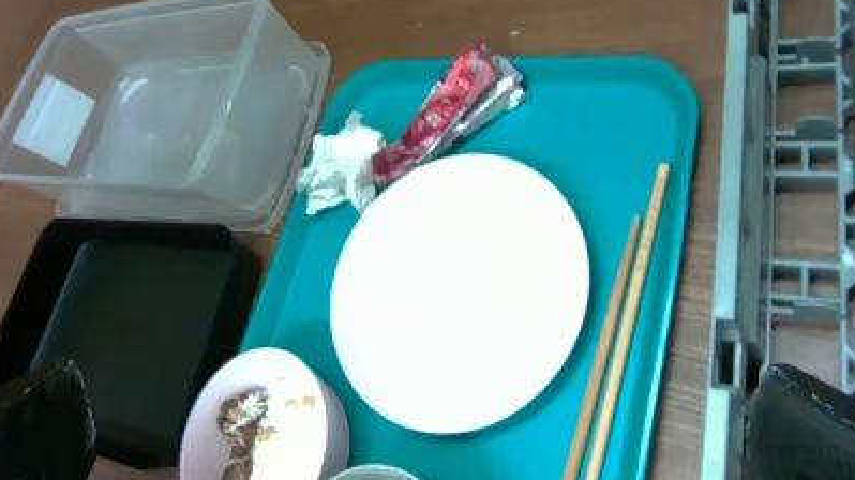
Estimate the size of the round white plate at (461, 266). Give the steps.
Actual span ≈ 18.4 cm
Edge pixels: (396, 420), (523, 165)
Span in the image = sqrt((523 - 396)^2 + (420 - 165)^2) = 285 px
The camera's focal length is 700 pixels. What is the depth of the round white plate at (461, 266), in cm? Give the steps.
Distance from the camera = focal length * actual span / span in the image = 700 * 18.4 / 285 = 45.2 cm
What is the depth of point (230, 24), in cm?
63.9
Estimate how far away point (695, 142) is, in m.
0.437
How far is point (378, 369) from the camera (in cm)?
46.5
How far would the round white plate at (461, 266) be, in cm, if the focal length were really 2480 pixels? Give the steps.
Distance from the camera = focal length * actual span / span in the image = 2480 * 18.4 / 285 = 160.1 cm
